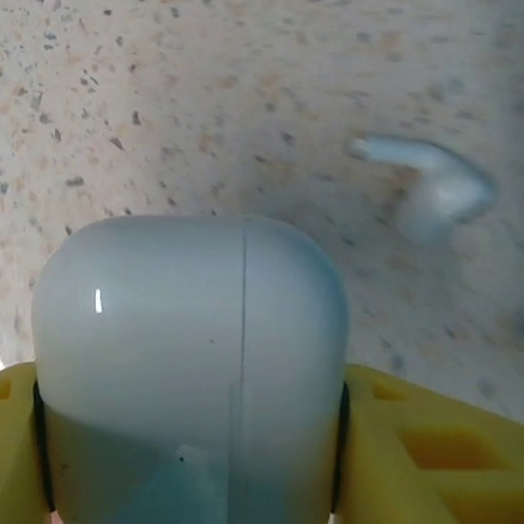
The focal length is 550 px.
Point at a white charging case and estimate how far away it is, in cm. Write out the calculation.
Location: (190, 334)
Endpoints: (38, 371), (342, 371)
Size in pixels = 342 - 38 = 304 px
Physical size ≈ 4.0 cm
Depth = focal length · physical size / size in pixels = 550 · 4.0 / 304 = 7.2 cm
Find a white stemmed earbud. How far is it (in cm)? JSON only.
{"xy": [454, 190], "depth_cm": 12.6}
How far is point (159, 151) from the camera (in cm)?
13.6
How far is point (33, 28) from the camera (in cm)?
13.1
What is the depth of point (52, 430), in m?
0.074
